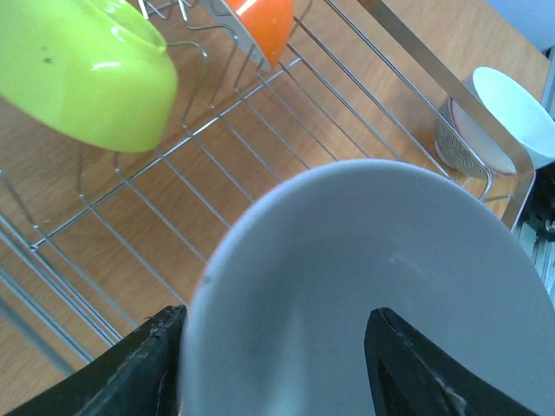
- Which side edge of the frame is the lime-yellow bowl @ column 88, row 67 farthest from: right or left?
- right
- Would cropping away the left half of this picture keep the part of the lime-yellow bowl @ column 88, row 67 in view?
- no
